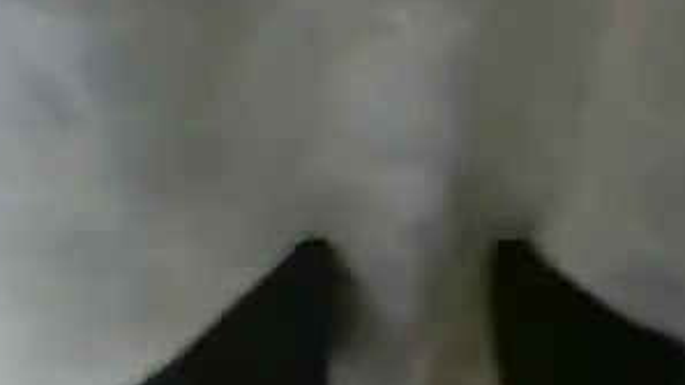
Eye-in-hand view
The surface at <201, 383> is at a depth of 66 millimetres.
Between the surface at <501, 351> and the surface at <303, 356>, the one lying at greater depth is the surface at <501, 351>.
The distance between the camera and the surface at <287, 372> comes out to 69 millimetres.
